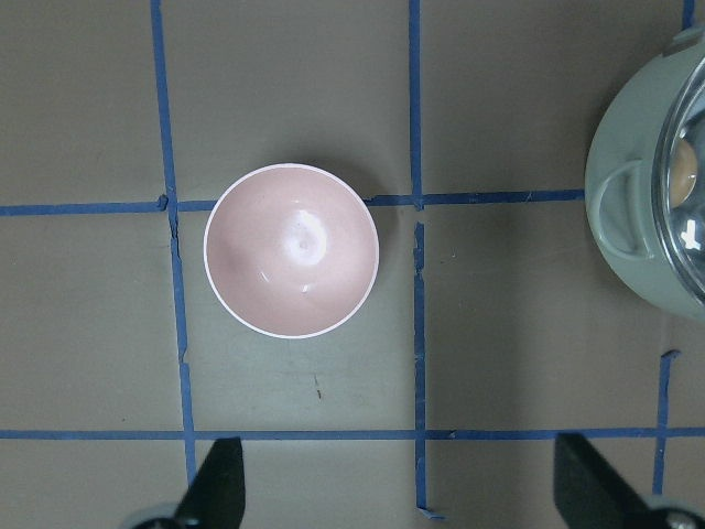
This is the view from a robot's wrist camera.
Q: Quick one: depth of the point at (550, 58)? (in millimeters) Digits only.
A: 462
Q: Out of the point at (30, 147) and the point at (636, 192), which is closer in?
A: point at (636, 192)
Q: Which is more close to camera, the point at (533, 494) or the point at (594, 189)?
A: point at (594, 189)
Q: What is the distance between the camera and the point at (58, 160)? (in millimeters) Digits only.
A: 497
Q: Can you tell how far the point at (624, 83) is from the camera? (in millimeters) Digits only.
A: 462
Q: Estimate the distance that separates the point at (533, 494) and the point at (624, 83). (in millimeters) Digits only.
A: 410
